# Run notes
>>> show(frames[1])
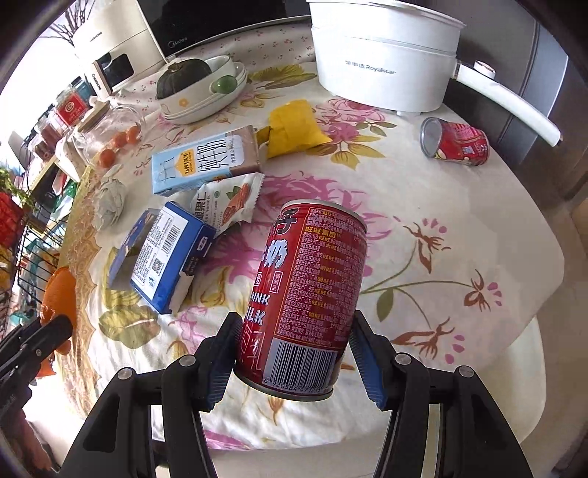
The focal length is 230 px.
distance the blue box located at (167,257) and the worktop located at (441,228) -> 10 inches.
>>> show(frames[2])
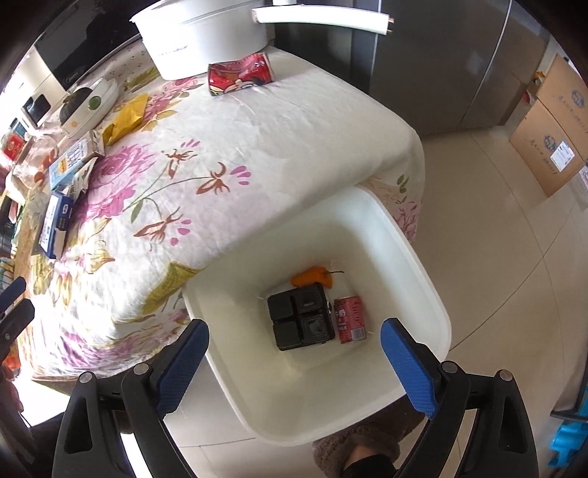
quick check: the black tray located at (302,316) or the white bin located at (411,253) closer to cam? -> The white bin.
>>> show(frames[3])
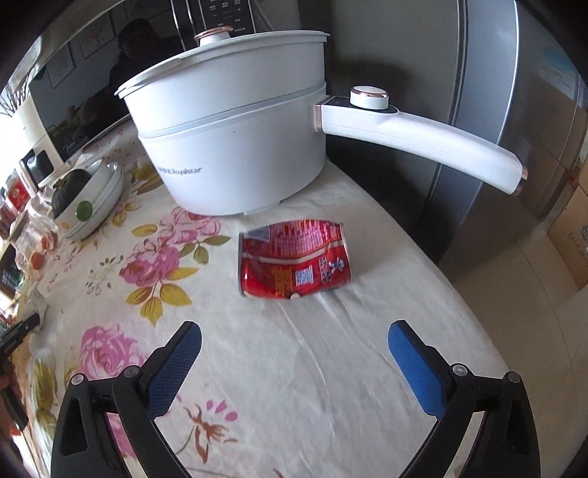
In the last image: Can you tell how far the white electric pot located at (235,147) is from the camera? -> 7 inches.
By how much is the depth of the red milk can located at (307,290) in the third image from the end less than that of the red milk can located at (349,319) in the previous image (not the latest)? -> 12 inches.
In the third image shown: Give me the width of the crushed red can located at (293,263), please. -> 3 inches.
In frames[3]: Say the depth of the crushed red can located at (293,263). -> 7 inches.
